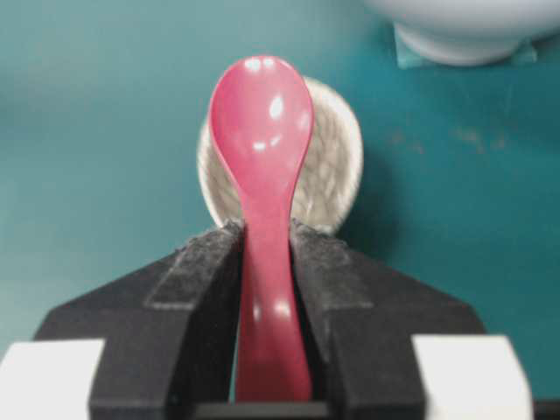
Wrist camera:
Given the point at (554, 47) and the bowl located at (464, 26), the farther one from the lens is the point at (554, 47).
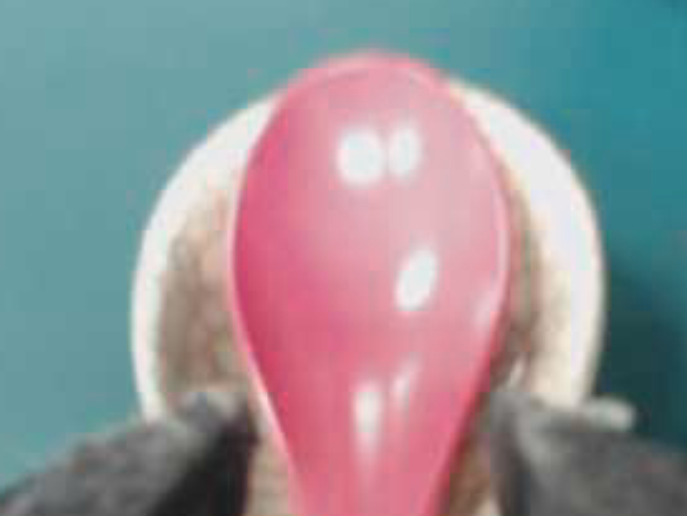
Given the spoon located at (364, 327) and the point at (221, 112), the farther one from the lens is the point at (221, 112).
